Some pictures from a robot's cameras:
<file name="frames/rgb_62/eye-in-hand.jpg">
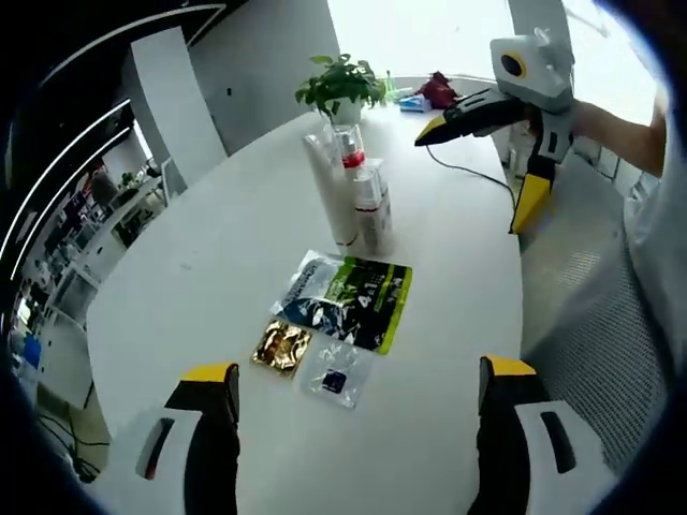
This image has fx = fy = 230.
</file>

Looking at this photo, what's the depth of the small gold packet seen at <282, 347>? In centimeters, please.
The distance between the lens and the small gold packet seen at <282, 347> is 25.2 cm.
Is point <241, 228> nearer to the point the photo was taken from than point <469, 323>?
Nope.
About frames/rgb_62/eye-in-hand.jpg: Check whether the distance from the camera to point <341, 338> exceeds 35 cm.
Nope.
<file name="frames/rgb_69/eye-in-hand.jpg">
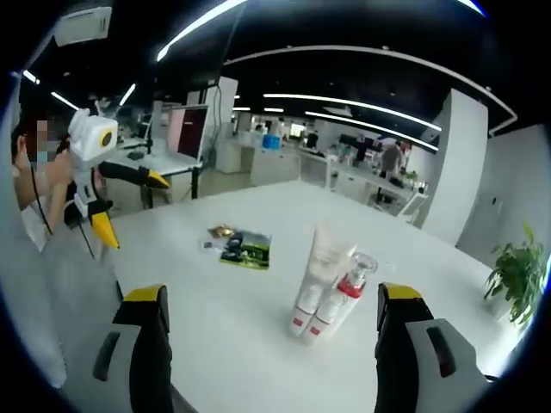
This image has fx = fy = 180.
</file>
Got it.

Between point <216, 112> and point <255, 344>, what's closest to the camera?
Of point <216, 112> and point <255, 344>, the one in front from the camera's view is point <255, 344>.
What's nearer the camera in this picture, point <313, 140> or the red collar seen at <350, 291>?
Point <313, 140> and the red collar seen at <350, 291> differ in depth, and the closer of them is the red collar seen at <350, 291>.
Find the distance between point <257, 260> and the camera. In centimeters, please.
Along the camera's viewing axis, point <257, 260> is 43.2 cm out.
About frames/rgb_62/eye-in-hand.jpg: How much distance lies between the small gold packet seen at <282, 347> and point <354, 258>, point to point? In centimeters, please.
distance from the small gold packet seen at <282, 347> to point <354, 258> is roughly 15.4 cm
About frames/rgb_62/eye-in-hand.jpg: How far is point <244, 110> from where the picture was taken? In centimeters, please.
The distance from the camera to point <244, 110> is 239.1 cm.
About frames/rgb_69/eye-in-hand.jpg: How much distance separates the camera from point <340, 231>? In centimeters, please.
The estimated depth of point <340, 231> from the camera is 65.4 cm.
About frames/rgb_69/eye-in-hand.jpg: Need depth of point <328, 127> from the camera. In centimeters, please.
The distance between the lens and point <328, 127> is 448.8 cm.
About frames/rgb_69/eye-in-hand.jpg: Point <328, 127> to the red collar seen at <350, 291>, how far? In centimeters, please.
Taking depth into account, point <328, 127> and the red collar seen at <350, 291> are 505.3 cm apart.
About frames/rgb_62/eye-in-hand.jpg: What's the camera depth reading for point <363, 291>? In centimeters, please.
Point <363, 291> appears at a camera distance of 28.2 cm.
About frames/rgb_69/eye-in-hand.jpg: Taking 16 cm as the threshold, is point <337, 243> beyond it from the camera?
Yep.
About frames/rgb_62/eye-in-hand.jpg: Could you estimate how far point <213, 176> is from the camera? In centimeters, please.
The estimated depth of point <213, 176> from the camera is 82.1 cm.
